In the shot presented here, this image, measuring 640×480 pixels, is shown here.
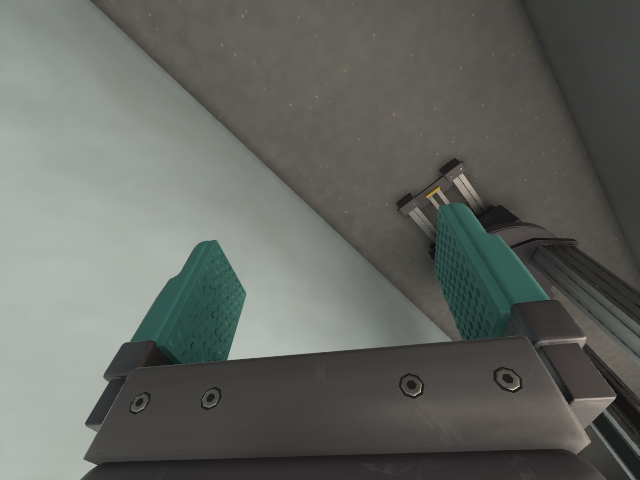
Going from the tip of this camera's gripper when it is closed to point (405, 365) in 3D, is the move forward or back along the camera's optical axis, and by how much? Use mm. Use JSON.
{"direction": "back", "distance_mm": 72}

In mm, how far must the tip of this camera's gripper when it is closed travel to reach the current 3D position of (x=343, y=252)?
1005

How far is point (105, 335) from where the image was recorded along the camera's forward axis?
33.0 centimetres

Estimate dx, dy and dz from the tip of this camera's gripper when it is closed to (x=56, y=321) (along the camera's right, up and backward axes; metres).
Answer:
(-0.287, -0.080, -0.172)

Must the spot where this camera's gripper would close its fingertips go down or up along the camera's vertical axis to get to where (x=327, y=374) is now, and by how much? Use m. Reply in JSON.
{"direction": "down", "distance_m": 0.022}

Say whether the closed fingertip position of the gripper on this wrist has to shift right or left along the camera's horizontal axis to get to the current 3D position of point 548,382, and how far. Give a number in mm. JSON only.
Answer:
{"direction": "right", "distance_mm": 38}

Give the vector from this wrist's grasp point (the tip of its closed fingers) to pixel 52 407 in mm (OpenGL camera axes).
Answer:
(-252, -148, -131)

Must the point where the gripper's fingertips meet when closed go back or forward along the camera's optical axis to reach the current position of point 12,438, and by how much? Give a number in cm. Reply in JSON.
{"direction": "forward", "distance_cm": 10.3}

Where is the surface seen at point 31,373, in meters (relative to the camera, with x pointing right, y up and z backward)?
(-0.271, -0.125, -0.265)

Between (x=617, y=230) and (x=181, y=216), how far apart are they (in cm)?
171.5

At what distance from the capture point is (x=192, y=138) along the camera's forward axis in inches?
30.33

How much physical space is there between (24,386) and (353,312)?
28.29 inches

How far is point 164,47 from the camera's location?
0.871 m

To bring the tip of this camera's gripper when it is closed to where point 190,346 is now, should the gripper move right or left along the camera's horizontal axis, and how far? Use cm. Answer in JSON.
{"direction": "left", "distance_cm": 4.9}

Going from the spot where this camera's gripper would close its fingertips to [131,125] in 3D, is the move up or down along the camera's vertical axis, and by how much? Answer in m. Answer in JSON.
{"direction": "up", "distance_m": 0.252}

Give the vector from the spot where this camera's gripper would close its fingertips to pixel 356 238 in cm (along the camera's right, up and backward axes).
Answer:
(15.6, 1.4, -111.4)

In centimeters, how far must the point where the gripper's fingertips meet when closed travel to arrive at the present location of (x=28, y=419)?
32.0

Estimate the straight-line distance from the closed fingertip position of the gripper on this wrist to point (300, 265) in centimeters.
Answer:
66.8

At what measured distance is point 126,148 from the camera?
550 millimetres

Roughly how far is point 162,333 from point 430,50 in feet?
3.548
